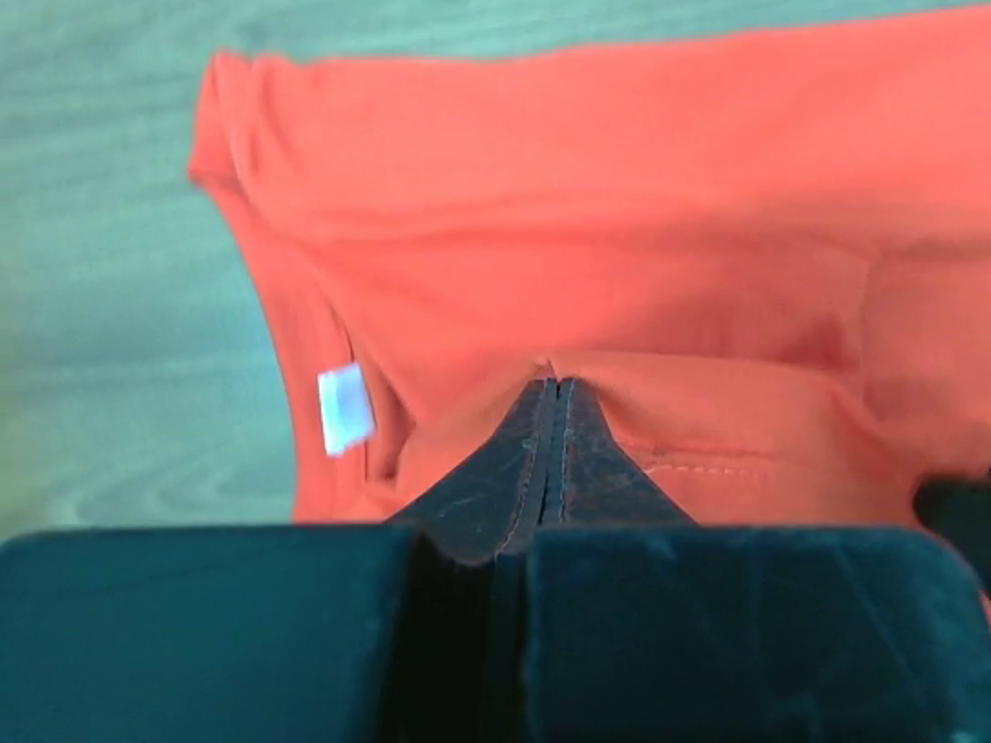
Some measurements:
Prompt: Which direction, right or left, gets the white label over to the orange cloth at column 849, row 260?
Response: Right.

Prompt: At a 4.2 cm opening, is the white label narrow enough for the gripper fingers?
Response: Yes.

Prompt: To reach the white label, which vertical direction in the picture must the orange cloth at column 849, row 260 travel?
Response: Down.

